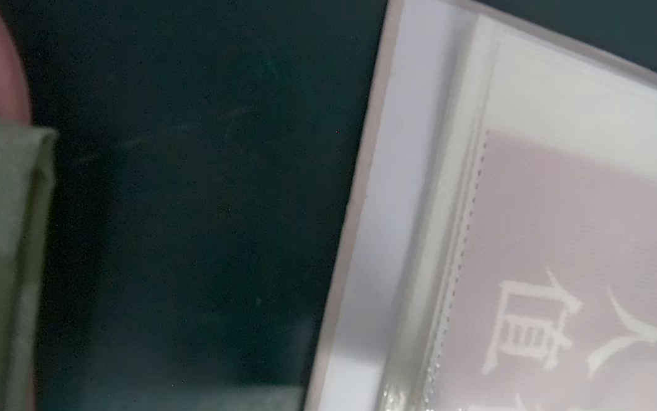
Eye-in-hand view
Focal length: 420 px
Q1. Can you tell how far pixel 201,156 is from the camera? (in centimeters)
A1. 9.8

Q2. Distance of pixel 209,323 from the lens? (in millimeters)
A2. 102

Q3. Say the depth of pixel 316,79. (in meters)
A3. 0.098

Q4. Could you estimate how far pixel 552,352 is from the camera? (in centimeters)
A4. 10.8

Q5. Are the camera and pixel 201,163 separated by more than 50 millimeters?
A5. Yes.

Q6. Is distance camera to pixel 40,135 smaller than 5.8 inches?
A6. Yes.

